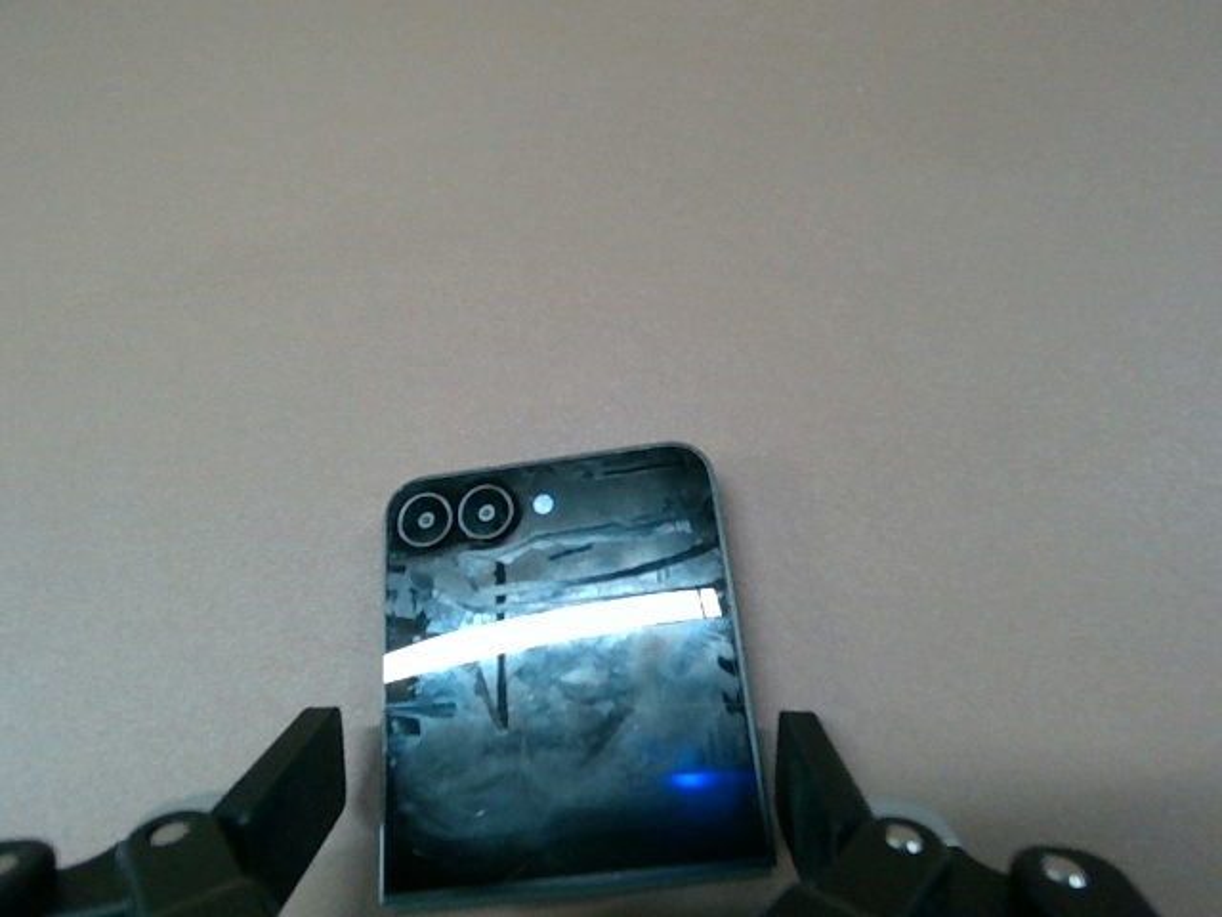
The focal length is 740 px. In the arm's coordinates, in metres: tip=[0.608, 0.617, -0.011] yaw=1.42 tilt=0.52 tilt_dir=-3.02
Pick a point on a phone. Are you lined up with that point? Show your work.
Phone: pixel (569, 749)
Going straight down, the gripper lands at: (567, 730)
Gap right in the image ≈ 0.006 m
Gap up in the image ≈ -0.005 m
Image right, in the arm's axes = (cos(yaw), sin(yaw)) = (cos(1.42), sin(1.42)) = (0.150, 0.989)
Image up, in the arm's axes = (-sin(yaw), cos(yaw)) = (-0.989, 0.150)
Move = gap right · image right + gap up · image up = 0.006 · (0.150, 0.989) + (-0.005) · (-0.989, 0.150) = (0.006, 0.005) m
New position = tip + move = (0.608, 0.617) + (0.006, 0.005) = (0.614, 0.622) m
Length of the move = √(0.006² + 0.005²) = 0.008 m
Lined up (within 0.02 m)? 0.008 < 0.02, so yes
